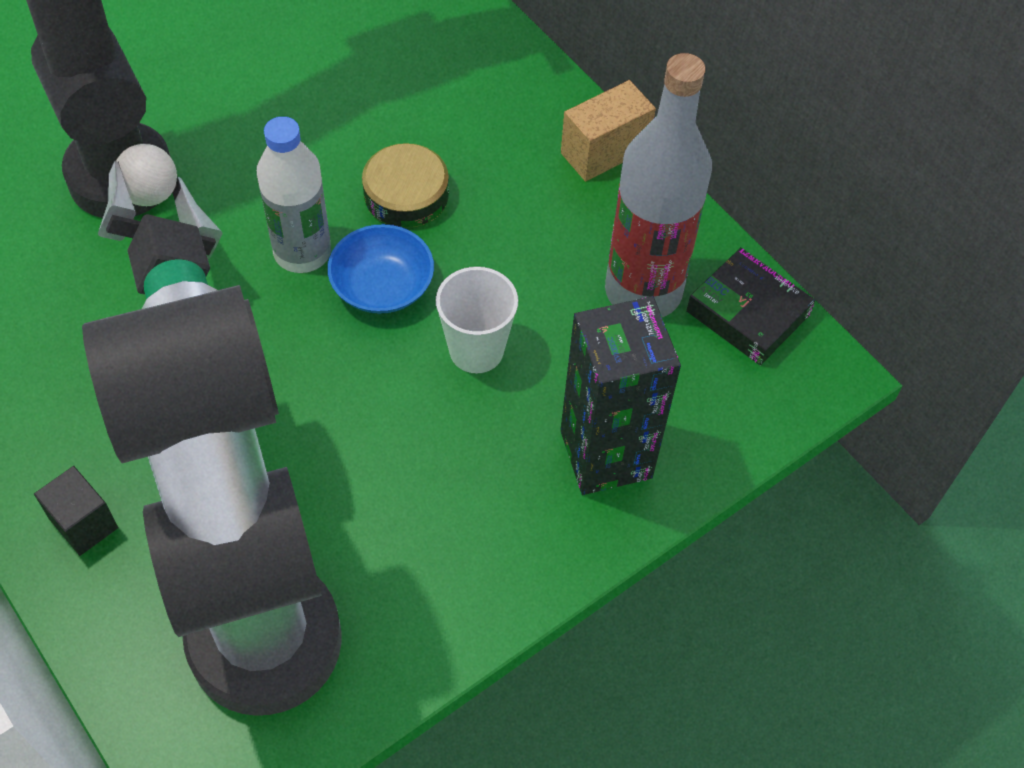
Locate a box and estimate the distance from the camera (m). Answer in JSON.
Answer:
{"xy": [750, 305], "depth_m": 1.302}

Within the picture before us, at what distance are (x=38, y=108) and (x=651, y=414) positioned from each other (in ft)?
2.456

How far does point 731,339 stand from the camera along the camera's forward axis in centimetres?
130.5

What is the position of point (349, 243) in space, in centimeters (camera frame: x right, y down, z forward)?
(-15.7, -13.5, 133.4)

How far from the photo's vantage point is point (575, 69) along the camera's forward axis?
1487 millimetres

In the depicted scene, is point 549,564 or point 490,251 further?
point 490,251

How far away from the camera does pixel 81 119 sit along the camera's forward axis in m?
1.245

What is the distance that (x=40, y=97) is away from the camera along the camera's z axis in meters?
1.447

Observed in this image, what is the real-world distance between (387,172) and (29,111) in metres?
0.392

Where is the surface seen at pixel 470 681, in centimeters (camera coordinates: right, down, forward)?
(-3.4, 24.4, 113.6)

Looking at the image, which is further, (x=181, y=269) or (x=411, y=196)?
(x=411, y=196)

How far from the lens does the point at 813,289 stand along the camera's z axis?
71.02 inches

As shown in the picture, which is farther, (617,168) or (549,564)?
(617,168)

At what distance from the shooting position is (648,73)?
6.121 ft

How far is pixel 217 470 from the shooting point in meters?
0.918

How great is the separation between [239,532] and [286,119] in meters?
0.428

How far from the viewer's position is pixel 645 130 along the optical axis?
115.7 cm

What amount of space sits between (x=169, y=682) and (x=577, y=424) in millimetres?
397
